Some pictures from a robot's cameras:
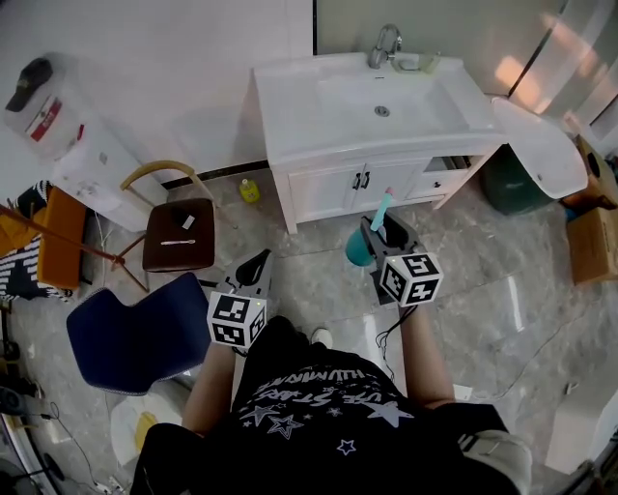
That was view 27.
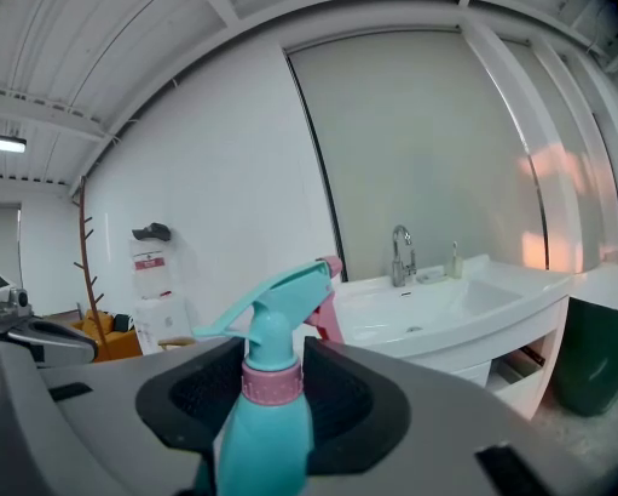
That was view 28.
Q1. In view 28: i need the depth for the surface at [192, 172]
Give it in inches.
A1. 41.2

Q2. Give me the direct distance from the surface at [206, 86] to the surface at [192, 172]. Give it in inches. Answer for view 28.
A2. 30.8

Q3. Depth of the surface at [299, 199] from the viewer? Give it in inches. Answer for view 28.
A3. 36.2

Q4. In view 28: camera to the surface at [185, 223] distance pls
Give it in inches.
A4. 41.7

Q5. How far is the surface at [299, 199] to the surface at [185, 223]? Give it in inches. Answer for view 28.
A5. 31.6

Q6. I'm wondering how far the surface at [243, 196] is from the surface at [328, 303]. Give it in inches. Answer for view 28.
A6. 39.1

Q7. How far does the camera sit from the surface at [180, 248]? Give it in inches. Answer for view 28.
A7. 42.2

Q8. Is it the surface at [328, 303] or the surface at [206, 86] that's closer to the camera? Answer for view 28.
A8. surface at [328, 303]

